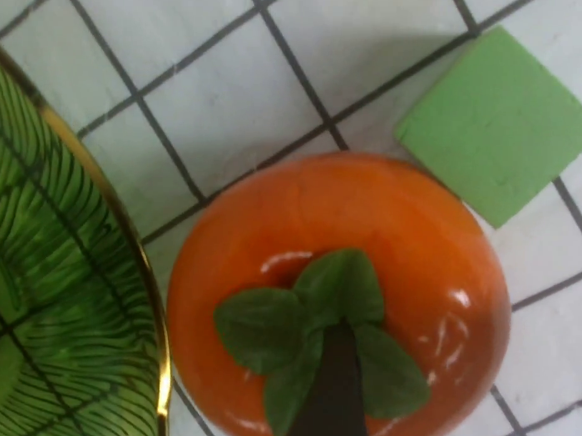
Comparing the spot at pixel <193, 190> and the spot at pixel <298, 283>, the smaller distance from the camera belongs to the spot at pixel <298, 283>.
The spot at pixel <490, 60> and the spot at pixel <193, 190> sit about 4 inches from each other.
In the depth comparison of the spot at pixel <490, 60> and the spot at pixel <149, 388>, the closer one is the spot at pixel <490, 60>.
